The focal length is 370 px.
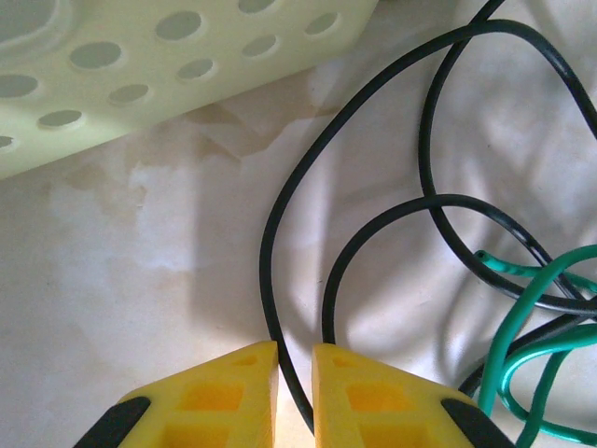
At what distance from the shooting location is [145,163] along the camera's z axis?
0.328 ft

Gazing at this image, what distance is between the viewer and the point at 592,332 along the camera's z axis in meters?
0.090

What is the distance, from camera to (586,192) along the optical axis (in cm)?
11.0

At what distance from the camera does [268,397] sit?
0.215 feet

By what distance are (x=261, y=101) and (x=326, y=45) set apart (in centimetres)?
2.4

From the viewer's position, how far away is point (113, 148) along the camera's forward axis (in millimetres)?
100

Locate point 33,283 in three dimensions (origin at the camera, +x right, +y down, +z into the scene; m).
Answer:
(-0.068, 0.015, 0.095)

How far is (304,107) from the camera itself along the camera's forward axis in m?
0.105

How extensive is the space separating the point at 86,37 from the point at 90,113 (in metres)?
0.025

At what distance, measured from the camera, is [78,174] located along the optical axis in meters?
0.098

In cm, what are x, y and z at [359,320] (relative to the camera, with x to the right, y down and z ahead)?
(1.9, 2.6, 10.1)

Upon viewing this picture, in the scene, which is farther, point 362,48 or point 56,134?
point 362,48

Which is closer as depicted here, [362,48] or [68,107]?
[68,107]

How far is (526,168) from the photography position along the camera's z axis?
10.9 cm

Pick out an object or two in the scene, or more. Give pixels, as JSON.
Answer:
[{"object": "black cable", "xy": [265, 261]}]

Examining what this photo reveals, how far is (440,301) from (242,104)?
0.260 ft

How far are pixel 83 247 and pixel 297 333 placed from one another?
2.42 inches
